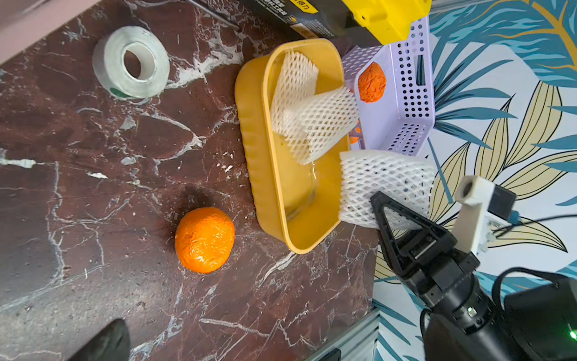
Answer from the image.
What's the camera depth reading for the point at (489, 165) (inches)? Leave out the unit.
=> 26.1
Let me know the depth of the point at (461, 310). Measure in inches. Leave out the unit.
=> 12.6
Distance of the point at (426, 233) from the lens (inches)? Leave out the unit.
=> 12.8
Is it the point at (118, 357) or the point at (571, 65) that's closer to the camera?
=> point at (118, 357)
